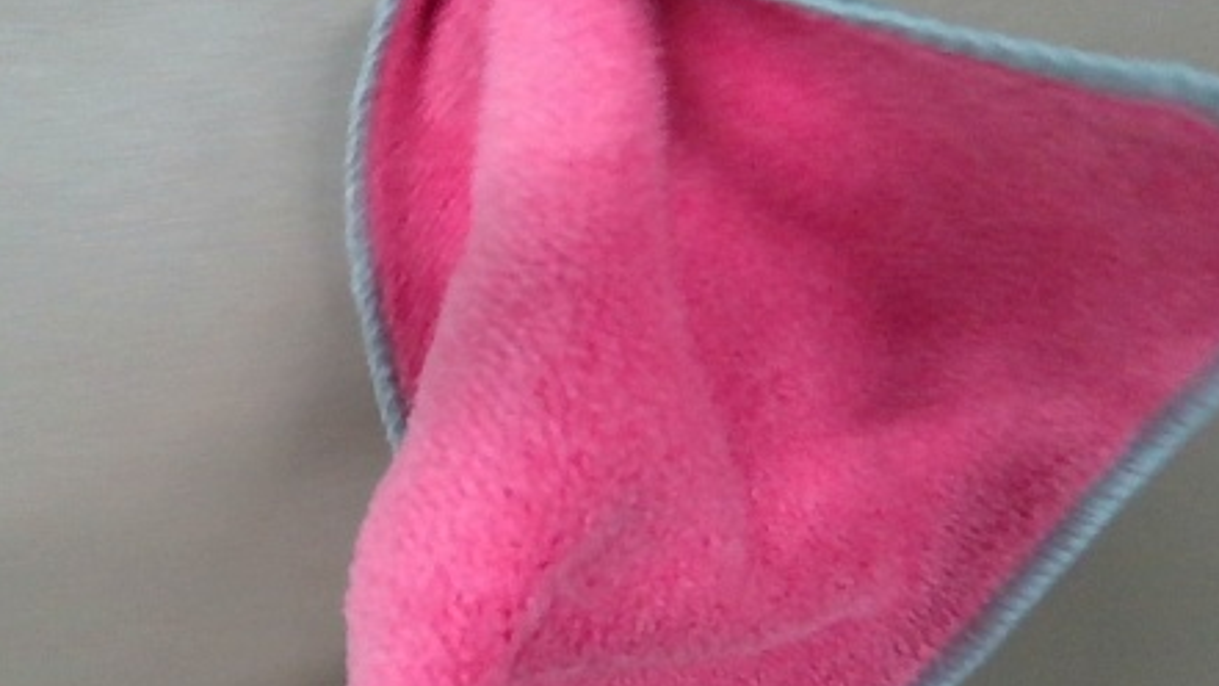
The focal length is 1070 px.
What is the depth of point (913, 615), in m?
0.197
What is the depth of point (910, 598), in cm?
19.6
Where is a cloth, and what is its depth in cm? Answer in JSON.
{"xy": [753, 441], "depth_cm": 19.0}
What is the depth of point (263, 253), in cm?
18.9
